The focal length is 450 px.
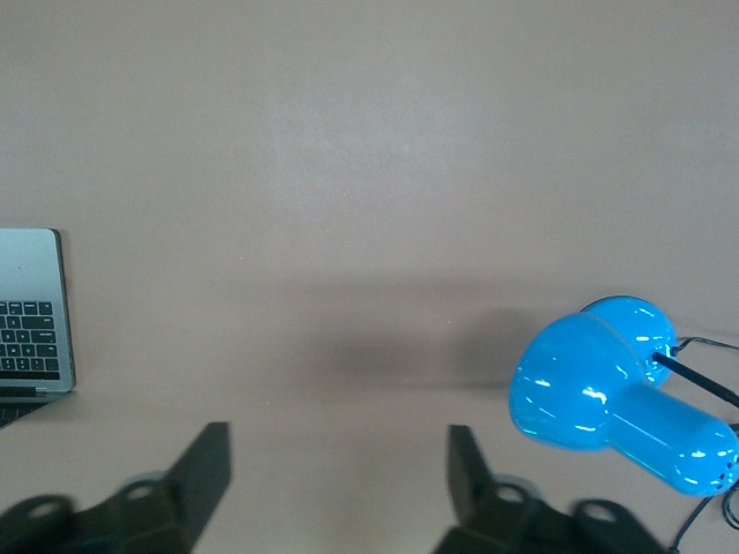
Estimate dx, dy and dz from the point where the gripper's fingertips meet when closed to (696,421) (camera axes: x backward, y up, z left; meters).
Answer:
(-0.108, -0.028, -0.210)

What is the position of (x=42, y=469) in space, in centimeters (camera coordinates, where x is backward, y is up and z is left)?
(-60.1, -25.9, 44.9)

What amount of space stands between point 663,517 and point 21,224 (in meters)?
0.916

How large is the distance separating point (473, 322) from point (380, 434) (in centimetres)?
19.2

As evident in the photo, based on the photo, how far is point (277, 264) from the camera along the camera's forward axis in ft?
1.811

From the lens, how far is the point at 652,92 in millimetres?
513

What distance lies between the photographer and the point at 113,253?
55.2cm

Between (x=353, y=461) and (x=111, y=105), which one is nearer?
(x=111, y=105)

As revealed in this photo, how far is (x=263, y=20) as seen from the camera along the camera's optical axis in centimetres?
50.6

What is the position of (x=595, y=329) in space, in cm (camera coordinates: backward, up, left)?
(-34.1, -3.9, -17.1)

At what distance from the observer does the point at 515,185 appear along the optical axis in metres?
0.533

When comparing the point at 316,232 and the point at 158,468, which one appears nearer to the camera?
the point at 316,232

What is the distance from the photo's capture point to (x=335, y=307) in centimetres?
56.0

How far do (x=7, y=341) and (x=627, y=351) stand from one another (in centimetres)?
69.7

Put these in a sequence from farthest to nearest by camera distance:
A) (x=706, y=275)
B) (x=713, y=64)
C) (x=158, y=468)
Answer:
1. (x=158, y=468)
2. (x=706, y=275)
3. (x=713, y=64)

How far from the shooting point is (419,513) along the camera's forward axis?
60.4cm

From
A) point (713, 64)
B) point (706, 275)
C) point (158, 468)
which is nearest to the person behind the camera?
point (713, 64)

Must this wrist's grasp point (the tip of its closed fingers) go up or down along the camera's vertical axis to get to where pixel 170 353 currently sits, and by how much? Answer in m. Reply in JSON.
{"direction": "down", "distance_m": 0.037}

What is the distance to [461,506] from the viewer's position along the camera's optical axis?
13.1 cm

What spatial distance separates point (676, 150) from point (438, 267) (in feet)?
1.023

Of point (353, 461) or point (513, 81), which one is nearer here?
point (513, 81)

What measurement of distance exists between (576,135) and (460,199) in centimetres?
15.4

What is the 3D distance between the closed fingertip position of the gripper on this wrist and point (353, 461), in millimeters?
467

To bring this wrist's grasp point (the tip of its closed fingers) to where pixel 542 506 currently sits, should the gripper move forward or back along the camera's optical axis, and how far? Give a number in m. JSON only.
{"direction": "back", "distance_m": 0.052}

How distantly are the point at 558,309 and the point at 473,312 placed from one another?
106mm

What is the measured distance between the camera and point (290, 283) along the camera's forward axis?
0.556 m

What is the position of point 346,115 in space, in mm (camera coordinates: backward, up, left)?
(-522, 191, 30)
